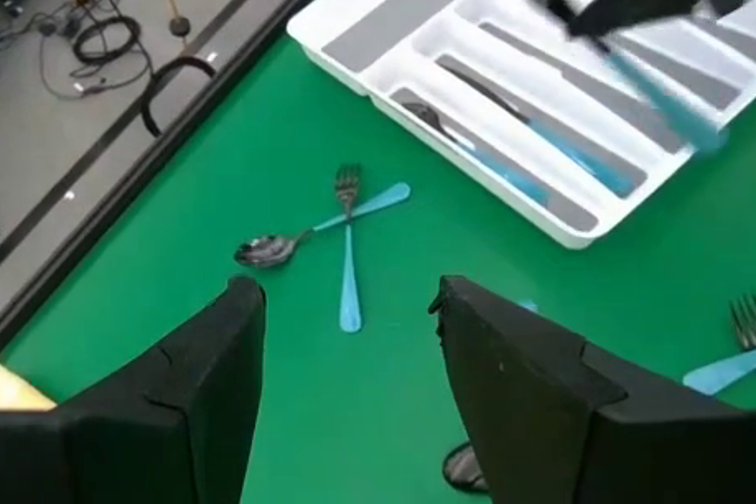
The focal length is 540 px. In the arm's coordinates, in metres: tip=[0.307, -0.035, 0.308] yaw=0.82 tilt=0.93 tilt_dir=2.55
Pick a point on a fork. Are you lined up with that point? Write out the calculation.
Fork: pixel (753, 330)
Going straight down, the gripper lands at: (413, 474)
Gap right in the picture ≈ 0.237 m
Gap up in the picture ≈ 0.079 m
Picture right, in the arm's axes = (cos(yaw), sin(yaw)) = (cos(0.82), sin(0.82)) = (0.682, 0.731)
Picture up, in the arm's axes = (-sin(yaw), cos(yaw)) = (-0.731, 0.682)
Move = gap right * picture right + gap up * picture up = 0.237 * (0.682, 0.731) + 0.079 * (-0.731, 0.682) = (0.104, 0.227) m
Goal = tip + move = (0.307, -0.035) + (0.104, 0.227) = (0.411, 0.192) m
Distance to move = sqrt(0.104^2 + 0.227^2) = 0.250 m
Lined up (within 0.02 m)? 0.250 >= 0.02, so no
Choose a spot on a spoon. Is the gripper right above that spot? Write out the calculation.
Spoon: pixel (267, 251)
Going straight down, the gripper lands at: (413, 474)
Gap right in the picture ≈ -0.108 m
Gap up in the picture ≈ 0.185 m
Picture right, in the arm's axes = (cos(yaw), sin(yaw)) = (cos(0.82), sin(0.82)) = (0.682, 0.731)
Picture up, in the arm's axes = (-sin(yaw), cos(yaw)) = (-0.731, 0.682)
Move = gap right * picture right + gap up * picture up = -0.108 * (0.682, 0.731) + 0.185 * (-0.731, 0.682) = (-0.209, 0.047) m
Goal = tip + move = (0.307, -0.035) + (-0.209, 0.047) = (0.098, 0.012) m
Distance to move = sqrt((-0.209)^2 + 0.047^2) = 0.214 m
Lined up (within 0.02 m)? 0.214 >= 0.02, so no
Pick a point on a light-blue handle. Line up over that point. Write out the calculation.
Light-blue handle: pixel (710, 379)
Going straight down, the gripper lands at: (413, 474)
Gap right in the picture ≈ 0.199 m
Gap up in the picture ≈ 0.049 m
Picture right, in the arm's axes = (cos(yaw), sin(yaw)) = (cos(0.82), sin(0.82)) = (0.682, 0.731)
Picture up, in the arm's axes = (-sin(yaw), cos(yaw)) = (-0.731, 0.682)
Move = gap right * picture right + gap up * picture up = 0.199 * (0.682, 0.731) + 0.049 * (-0.731, 0.682) = (0.100, 0.179) m
Goal = tip + move = (0.307, -0.035) + (0.100, 0.179) = (0.407, 0.144) m
Distance to move = sqrt(0.100^2 + 0.179^2) = 0.205 m
Already lined up (within 0.02 m)? 0.205 >= 0.02, so no
